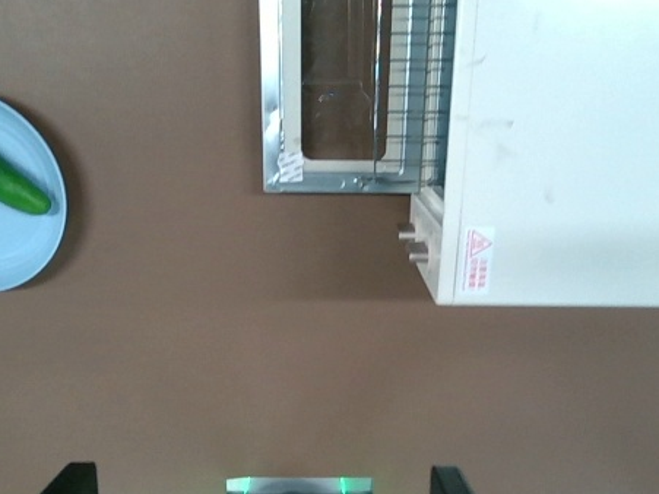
Looking through the camera, point <78, 44> is about 58.5 cm away.
The estimated depth of point <358, 316> from the camera is 67.9 cm.
Seen from the camera, point <431, 405> lies at a depth of 71.3 cm.
Between point <88, 22> and point <212, 376>, the one more in the foreground is point <88, 22>.
In the real scene, point <252, 111> and point <212, 376> are separated by 32.4 cm, point to point.
The picture puts point <361, 341> at a depth of 68.7 cm.
A straight line from point <78, 44> to point <431, 405> would be 58.4 cm long.
The range from the camera to point <252, 111> is 61.2 cm.
